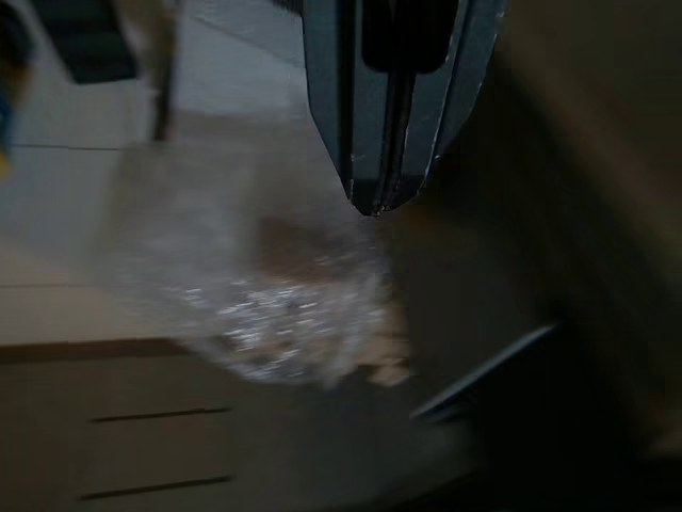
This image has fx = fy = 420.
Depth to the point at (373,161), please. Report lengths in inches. The point at (373,161) is at a depth of 3.3 in.
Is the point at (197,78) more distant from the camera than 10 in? yes
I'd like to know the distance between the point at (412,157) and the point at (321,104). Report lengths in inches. The Euclidean distance from the point at (412,157) to the point at (321,104) measures 0.8 in.
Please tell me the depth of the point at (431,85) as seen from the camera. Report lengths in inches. The camera is separated from the point at (431,85) by 2.7 in.
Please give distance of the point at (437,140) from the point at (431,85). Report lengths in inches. The estimated distance from the point at (431,85) to the point at (437,140) is 0.5 in.
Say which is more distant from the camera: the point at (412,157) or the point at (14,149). From the camera's viewpoint, the farther of the point at (412,157) and the point at (14,149) is the point at (14,149).
